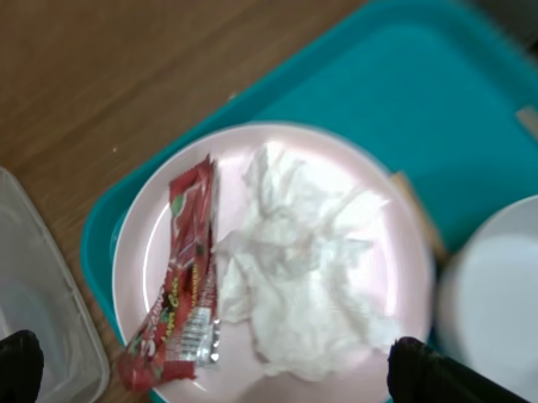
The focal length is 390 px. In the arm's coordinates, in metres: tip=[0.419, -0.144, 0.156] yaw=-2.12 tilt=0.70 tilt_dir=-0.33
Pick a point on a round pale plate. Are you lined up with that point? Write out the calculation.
Round pale plate: pixel (235, 398)
Going straight down, the gripper lands at: (256, 325)
Error right in the picture ≈ -0.013 m
Error up in the picture ≈ -0.043 m
Picture right, in the arm's axes = (cos(yaw), sin(yaw)) = (cos(-2.12), sin(-2.12)) = (-0.522, -0.853)
Picture up, in the arm's axes = (-sin(yaw), cos(yaw)) = (0.853, -0.522)
Move = error right * picture right + error up * picture up = -0.013 * (-0.522, -0.853) + (-0.043) * (0.853, -0.522) = (-0.030, 0.034) m
Goal = tip + move = (0.419, -0.144) + (-0.030, 0.034) = (0.389, -0.110) m
Distance to move = sqrt((-0.030)^2 + 0.034^2) = 0.045 m
Lined up (within 0.02 m)? 0.045 >= 0.02, so no
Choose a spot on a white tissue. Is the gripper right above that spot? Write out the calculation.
White tissue: pixel (289, 255)
Going straight down, the gripper lands at: (256, 325)
Error right in the picture ≈ 0.021 m
Error up in the picture ≈ 0.041 m
Picture right, in the arm's axes = (cos(yaw), sin(yaw)) = (cos(-2.12), sin(-2.12)) = (-0.522, -0.853)
Picture up, in the arm's axes = (-sin(yaw), cos(yaw)) = (0.853, -0.522)
Move = error right * picture right + error up * picture up = 0.021 * (-0.522, -0.853) + 0.041 * (0.853, -0.522) = (0.024, -0.039) m
Goal = tip + move = (0.419, -0.144) + (0.024, -0.039) = (0.443, -0.183) m
Distance to move = sqrt(0.024^2 + (-0.039)^2) = 0.046 m
Lined up (within 0.02 m)? 0.046 >= 0.02, so no
